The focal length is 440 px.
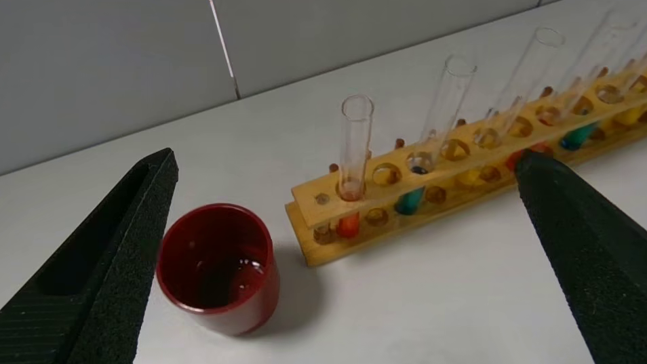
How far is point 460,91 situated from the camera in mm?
264

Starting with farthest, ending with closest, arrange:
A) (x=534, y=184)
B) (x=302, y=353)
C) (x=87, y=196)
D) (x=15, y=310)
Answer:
(x=87, y=196)
(x=302, y=353)
(x=534, y=184)
(x=15, y=310)

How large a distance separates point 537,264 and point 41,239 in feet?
1.501

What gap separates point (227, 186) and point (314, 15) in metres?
0.192

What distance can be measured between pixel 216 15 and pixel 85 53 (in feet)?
0.393

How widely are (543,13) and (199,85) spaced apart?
1.402 ft

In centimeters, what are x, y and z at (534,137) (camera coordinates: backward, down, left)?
(-34.8, -3.5, -16.5)

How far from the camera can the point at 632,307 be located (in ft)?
0.258

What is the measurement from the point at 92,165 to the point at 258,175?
7.05 inches

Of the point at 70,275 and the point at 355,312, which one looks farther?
the point at 355,312

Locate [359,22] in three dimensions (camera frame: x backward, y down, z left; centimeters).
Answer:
(-46.8, -17.1, -3.9)

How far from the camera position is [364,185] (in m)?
0.321

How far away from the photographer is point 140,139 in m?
0.469

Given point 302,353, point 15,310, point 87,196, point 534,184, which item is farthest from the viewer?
point 87,196

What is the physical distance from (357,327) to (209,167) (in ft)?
0.707

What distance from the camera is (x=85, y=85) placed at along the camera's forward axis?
403 mm

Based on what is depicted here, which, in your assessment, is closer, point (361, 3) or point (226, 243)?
point (226, 243)

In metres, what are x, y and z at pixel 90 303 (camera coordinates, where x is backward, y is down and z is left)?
(-0.073, 0.021, 0.040)

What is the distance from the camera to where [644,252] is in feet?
0.277

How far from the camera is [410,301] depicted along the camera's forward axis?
37.0cm

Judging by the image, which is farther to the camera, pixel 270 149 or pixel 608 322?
pixel 270 149

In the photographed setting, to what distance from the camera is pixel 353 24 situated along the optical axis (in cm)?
46.7

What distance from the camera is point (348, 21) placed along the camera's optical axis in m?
0.461
